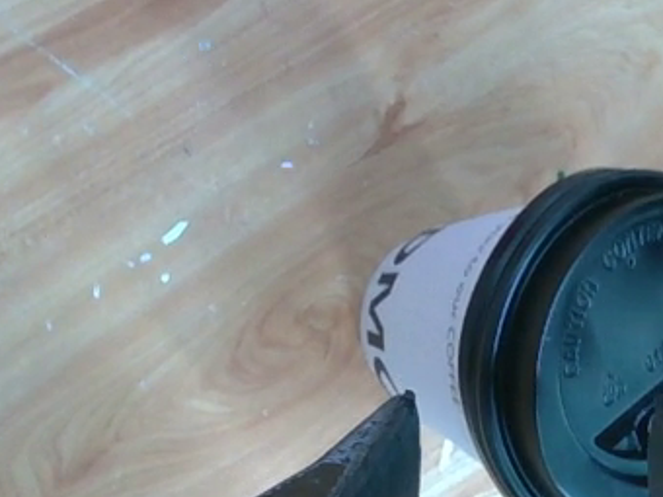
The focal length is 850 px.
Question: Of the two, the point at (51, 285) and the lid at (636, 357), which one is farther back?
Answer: The point at (51, 285)

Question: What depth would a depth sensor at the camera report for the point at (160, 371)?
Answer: 26.0 cm

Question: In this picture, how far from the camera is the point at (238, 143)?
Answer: 26.6 cm

